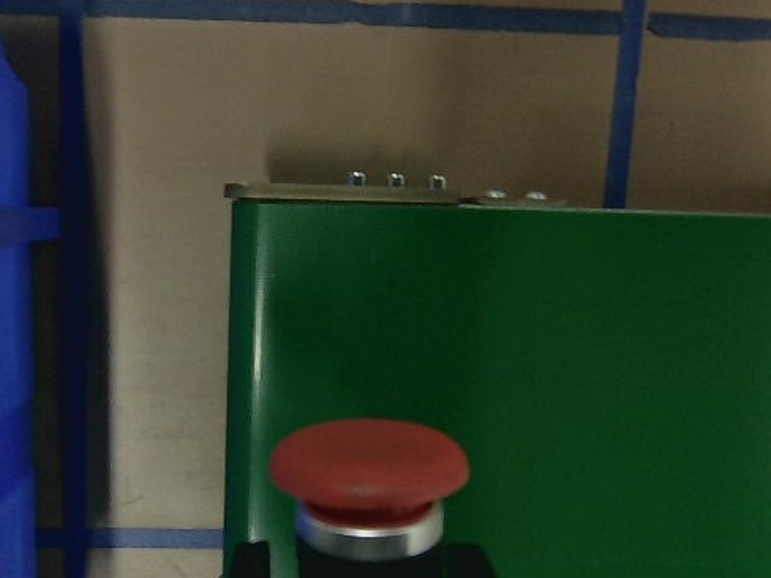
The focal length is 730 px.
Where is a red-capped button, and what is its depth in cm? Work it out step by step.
Position in the image: (362, 471)
Endpoints: (270, 472), (468, 472)
Size in pixels = 468 − 270 = 198 px
Actual size ≈ 4.2 cm
Depth = focal length × actual size ÷ size in pixels = 730 × 4.2 ÷ 198 = 15.5 cm
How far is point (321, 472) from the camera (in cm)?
15.1
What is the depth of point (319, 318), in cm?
26.3
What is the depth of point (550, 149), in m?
0.323
